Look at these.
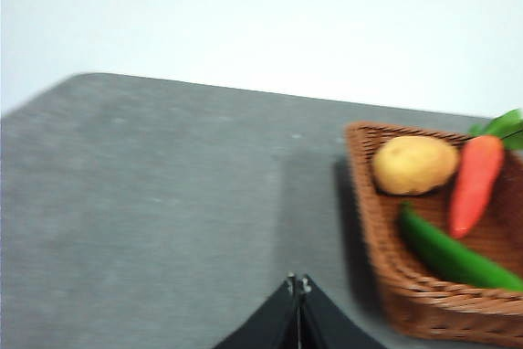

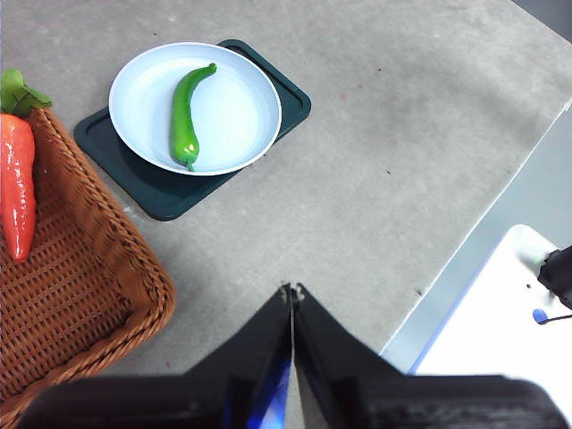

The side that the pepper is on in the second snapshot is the left.
